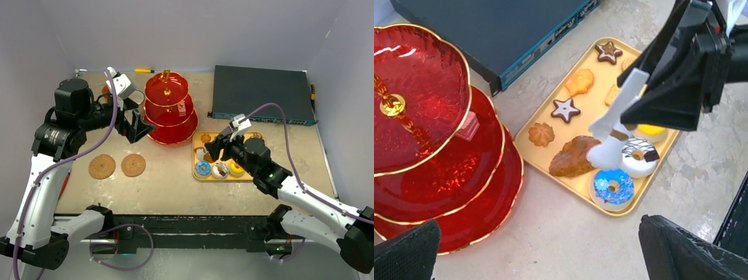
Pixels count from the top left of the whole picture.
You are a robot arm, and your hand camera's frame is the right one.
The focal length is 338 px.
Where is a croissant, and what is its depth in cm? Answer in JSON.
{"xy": [574, 156], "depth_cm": 53.3}
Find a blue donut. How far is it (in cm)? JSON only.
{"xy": [611, 188], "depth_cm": 51.3}
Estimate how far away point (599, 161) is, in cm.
42.9
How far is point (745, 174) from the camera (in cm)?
56.6
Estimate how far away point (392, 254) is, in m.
0.104
